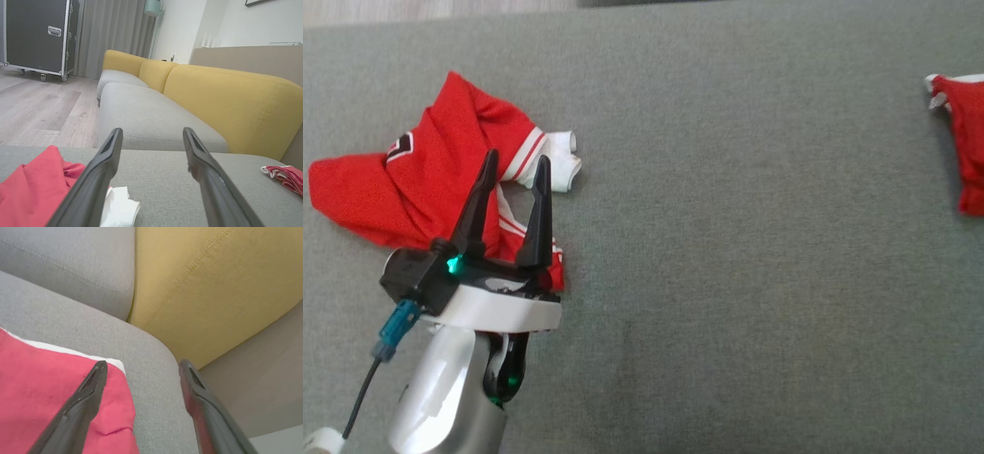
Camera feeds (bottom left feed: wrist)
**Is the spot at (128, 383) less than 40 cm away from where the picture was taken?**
yep

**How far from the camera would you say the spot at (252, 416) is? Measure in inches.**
approximately 18.5 in

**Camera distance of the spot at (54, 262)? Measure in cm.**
approximately 37.2 cm

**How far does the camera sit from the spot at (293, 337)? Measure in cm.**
approximately 44.9 cm

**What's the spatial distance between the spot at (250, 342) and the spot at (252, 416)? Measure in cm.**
approximately 20.5 cm

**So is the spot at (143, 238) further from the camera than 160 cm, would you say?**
nope

